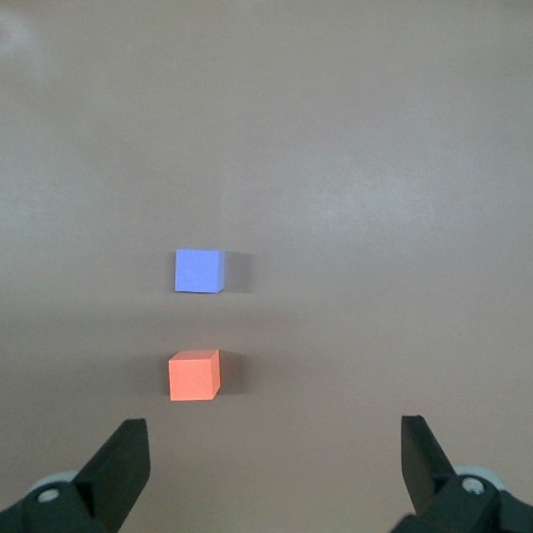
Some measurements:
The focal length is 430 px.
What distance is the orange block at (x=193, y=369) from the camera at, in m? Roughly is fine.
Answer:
0.62 m
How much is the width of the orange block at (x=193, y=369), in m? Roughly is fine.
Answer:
0.07 m
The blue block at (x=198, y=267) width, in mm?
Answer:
68 mm
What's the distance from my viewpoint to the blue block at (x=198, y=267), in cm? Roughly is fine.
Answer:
62 cm
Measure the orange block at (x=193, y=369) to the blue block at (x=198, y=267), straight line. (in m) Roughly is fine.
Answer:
0.15 m
